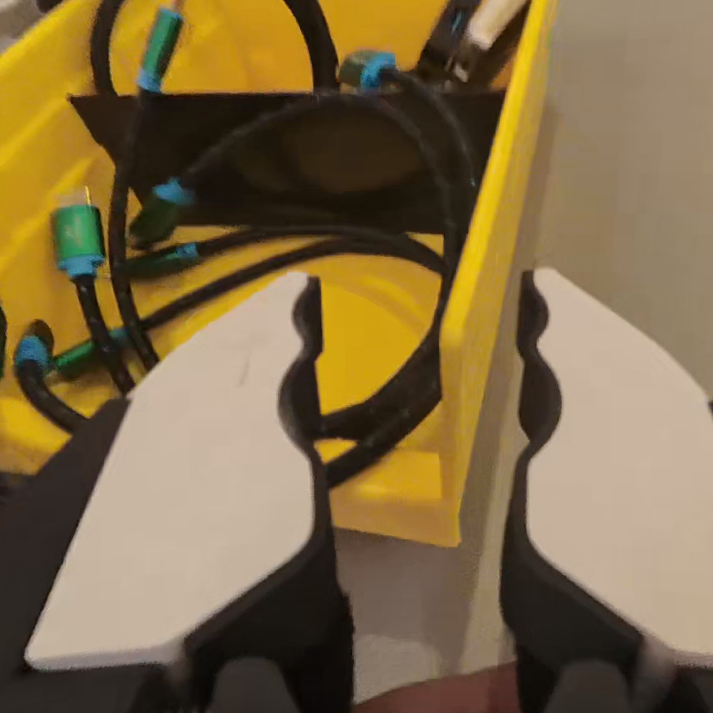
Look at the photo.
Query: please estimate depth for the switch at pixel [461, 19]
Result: roughly 27.9 cm
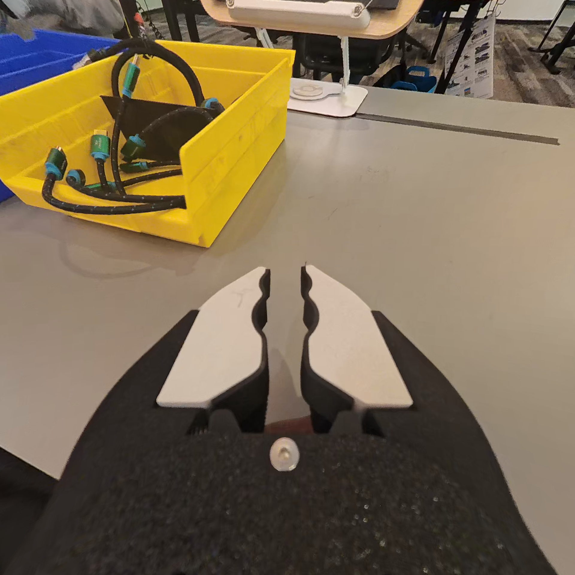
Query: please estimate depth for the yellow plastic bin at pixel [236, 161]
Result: roughly 24.7 cm
